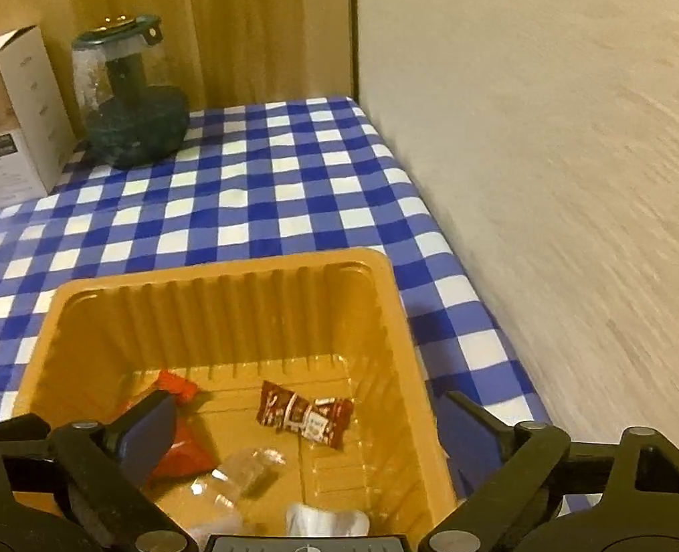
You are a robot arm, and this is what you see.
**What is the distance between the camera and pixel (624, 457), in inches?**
3.0 in

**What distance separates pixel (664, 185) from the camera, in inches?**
6.7 in

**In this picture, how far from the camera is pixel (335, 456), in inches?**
10.6 in

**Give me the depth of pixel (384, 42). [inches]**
19.6 in

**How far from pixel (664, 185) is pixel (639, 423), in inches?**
4.3 in

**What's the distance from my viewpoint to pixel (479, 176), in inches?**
13.7 in

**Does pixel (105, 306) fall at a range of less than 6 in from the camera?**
no

